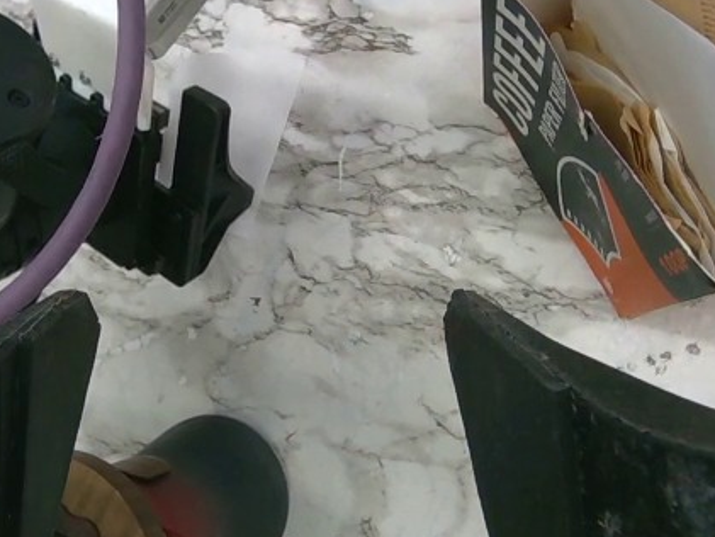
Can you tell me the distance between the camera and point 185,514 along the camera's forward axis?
28.5cm

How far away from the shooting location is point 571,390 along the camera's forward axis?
91mm

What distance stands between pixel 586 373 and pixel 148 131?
216 millimetres

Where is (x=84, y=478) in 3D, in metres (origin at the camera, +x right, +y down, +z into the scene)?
(-0.104, 0.080, 0.249)

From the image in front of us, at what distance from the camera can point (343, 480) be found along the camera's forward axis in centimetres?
37.1

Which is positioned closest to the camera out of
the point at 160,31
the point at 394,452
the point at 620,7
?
the point at 620,7

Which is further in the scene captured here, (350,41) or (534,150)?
(350,41)

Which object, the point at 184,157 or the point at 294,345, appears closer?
the point at 184,157

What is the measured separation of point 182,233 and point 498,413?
0.737 feet

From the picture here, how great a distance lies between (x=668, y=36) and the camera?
183 mm

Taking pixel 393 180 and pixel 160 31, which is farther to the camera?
pixel 393 180

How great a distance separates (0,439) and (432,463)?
28.7 centimetres

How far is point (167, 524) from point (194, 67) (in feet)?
0.90

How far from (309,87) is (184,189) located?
12.6cm

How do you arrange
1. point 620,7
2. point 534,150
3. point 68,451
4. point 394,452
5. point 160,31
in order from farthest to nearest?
1. point 394,452
2. point 534,150
3. point 160,31
4. point 620,7
5. point 68,451

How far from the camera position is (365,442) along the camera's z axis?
0.37 m

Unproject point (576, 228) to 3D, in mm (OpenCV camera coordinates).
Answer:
(105, -20, 333)

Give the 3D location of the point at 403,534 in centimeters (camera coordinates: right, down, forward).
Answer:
(2.3, 13.8, 36.2)

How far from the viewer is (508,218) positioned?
0.36 meters

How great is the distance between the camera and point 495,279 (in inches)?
14.08

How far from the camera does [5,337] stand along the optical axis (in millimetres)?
107

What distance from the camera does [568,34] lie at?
28.1 cm

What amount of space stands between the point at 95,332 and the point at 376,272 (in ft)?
0.78
